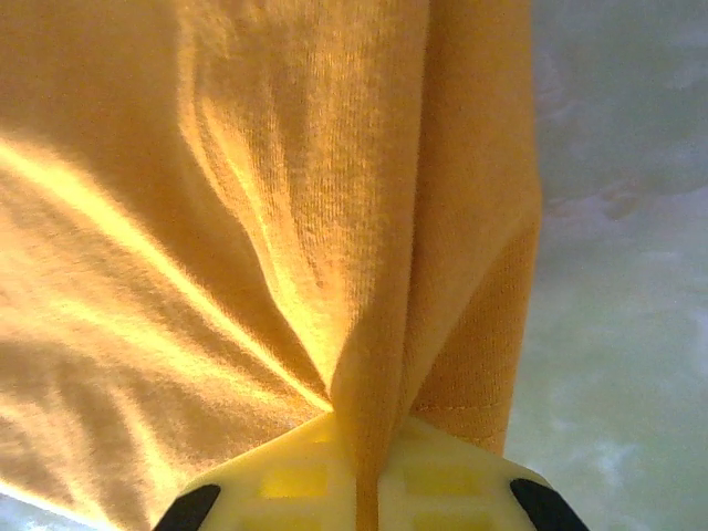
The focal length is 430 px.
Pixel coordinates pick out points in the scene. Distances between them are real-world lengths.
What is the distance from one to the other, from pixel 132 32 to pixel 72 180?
0.141 feet

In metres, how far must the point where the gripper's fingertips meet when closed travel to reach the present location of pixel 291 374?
0.031

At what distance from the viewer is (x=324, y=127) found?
3.71 inches

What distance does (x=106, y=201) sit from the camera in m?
0.117

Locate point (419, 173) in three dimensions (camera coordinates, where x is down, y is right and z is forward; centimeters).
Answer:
(-2.1, 1.4, 9.6)

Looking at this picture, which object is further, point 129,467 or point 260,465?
point 129,467

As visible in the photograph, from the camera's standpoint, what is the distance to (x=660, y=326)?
11.7 cm

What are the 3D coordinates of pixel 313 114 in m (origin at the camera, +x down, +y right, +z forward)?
(-0.034, -0.010, 0.096)

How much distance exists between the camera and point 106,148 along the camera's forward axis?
116 millimetres

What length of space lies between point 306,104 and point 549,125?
59mm

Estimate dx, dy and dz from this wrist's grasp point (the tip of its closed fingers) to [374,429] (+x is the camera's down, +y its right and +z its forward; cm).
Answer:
(-0.6, 0.1, -1.3)

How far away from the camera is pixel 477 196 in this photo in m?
0.099

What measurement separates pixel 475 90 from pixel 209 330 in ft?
0.306

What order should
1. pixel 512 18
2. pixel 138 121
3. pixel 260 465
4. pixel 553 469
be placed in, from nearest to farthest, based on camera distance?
pixel 260 465, pixel 512 18, pixel 138 121, pixel 553 469

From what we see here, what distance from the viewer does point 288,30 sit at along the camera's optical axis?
97mm

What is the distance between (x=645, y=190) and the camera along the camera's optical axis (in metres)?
0.106

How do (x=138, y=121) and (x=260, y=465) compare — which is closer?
(x=260, y=465)

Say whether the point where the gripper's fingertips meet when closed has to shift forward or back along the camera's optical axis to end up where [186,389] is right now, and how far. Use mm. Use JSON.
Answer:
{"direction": "forward", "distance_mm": 40}

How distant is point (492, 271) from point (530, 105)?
0.134ft

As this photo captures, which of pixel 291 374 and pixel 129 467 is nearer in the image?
pixel 291 374

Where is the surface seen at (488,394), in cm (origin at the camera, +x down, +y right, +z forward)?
(3.2, 3.3, 10.7)

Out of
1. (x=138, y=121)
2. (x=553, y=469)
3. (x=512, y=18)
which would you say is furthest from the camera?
(x=553, y=469)

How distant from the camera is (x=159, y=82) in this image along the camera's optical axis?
113 mm

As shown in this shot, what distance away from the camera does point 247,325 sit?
11.6cm

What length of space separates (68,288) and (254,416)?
0.069m

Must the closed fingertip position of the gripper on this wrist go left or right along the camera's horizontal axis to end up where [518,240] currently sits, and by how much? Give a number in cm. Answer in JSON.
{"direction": "right", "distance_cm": 3.8}

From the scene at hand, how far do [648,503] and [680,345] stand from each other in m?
0.059
